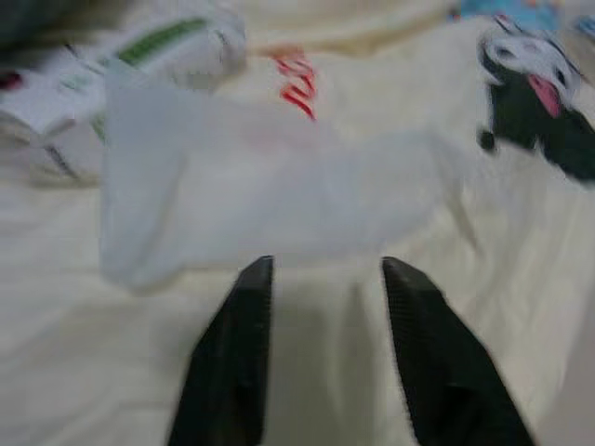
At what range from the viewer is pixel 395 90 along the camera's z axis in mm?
260

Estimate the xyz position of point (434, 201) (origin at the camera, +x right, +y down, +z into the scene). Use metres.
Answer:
(0.072, -0.009, 0.202)

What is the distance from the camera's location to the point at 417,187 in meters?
0.202

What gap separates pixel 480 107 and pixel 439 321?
219 millimetres

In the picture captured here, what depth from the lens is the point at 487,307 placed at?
197 mm

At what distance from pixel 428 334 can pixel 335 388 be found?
0.095 meters

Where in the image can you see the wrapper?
[279, 186]

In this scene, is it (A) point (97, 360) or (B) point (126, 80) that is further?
(B) point (126, 80)

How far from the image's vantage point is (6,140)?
0.563 feet

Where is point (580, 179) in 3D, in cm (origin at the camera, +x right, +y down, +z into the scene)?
(20.2, -2.7, 26.9)

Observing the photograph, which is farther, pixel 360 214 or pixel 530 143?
pixel 530 143

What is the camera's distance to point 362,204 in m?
0.183

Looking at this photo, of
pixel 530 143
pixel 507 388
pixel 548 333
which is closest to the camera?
pixel 507 388

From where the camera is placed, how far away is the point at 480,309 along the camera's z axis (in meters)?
0.194

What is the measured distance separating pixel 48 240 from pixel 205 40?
132 mm

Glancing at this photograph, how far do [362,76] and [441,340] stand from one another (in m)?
0.225

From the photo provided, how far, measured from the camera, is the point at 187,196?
166 millimetres

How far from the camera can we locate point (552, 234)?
237 mm
